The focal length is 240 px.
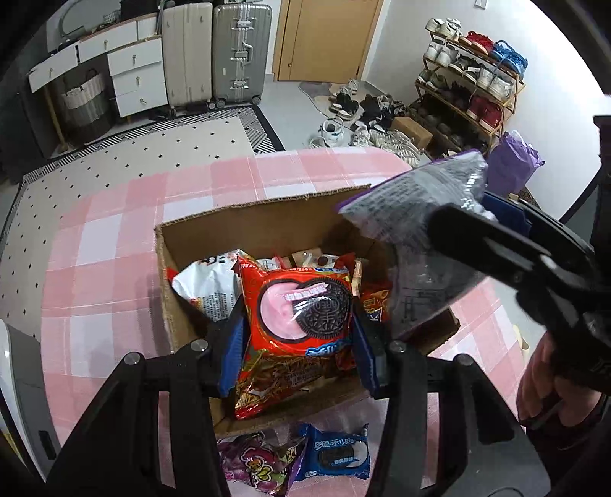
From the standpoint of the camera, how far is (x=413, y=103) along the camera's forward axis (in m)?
1.678

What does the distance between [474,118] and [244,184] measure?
70.97 inches

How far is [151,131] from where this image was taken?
4.626ft

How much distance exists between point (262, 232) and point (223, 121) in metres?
1.689

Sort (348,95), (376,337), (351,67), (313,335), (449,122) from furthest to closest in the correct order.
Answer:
(351,67)
(348,95)
(449,122)
(313,335)
(376,337)

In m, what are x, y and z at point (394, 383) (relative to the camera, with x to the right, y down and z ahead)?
(0.031, 0.047, 0.062)

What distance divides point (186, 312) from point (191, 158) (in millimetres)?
1381

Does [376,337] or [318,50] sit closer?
[376,337]

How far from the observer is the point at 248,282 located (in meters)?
0.110

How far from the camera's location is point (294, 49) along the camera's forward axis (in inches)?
71.32

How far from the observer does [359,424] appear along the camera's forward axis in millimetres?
220

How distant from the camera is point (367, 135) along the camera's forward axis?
5.038ft

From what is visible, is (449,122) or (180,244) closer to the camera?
(180,244)

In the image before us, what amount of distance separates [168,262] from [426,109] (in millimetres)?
2214

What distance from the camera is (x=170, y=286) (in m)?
0.178

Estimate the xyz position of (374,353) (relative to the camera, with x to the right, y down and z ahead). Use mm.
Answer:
(26, 40, 74)

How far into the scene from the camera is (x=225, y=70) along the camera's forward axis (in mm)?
1410

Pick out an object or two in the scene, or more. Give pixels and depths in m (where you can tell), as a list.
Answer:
- red cookie pack (298, 306): 0.109 m
- purple candy bag (256, 459)
- open cardboard box (264, 226): 0.246 m
- blue cookie pack (336, 455)
- shoe rack (470, 84)
